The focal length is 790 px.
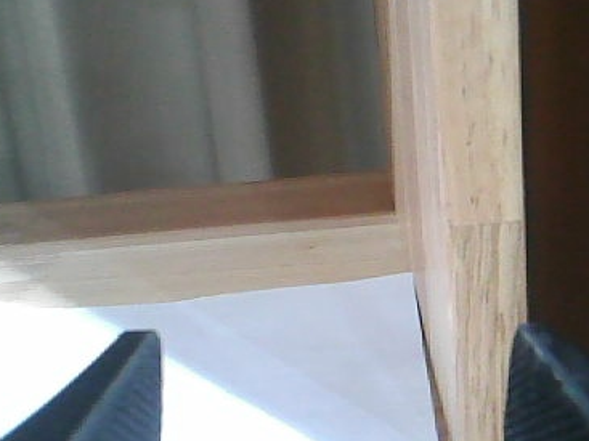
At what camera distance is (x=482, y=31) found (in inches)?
5.88

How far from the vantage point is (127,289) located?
353mm

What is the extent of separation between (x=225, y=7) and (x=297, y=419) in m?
0.380

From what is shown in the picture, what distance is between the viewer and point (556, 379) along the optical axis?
3.83 inches

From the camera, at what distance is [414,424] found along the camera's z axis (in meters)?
0.223

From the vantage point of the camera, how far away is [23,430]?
0.295 feet

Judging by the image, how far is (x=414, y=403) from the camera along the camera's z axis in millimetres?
231

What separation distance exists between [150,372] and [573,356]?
5.7 centimetres

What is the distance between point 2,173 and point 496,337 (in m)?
0.498

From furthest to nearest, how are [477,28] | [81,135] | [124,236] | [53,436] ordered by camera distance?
[81,135] > [124,236] > [477,28] > [53,436]

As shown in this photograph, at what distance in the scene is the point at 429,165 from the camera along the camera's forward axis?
0.178 meters

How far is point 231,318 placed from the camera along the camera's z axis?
1.046ft

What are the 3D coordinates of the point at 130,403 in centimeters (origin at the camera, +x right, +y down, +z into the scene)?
(-2.1, 2.3, 10.3)

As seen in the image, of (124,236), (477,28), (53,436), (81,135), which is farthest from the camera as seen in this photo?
(81,135)

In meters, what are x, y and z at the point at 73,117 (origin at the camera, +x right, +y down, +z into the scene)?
(-0.156, -0.073, 0.568)

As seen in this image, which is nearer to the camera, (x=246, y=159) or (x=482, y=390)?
(x=482, y=390)

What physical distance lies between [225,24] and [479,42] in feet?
1.415

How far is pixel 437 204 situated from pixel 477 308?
0.96 inches

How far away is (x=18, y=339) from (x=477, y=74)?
0.231 metres

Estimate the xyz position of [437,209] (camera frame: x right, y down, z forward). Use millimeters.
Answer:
(32, -3, 176)

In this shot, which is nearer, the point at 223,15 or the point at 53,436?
the point at 53,436

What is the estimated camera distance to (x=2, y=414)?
0.902 ft
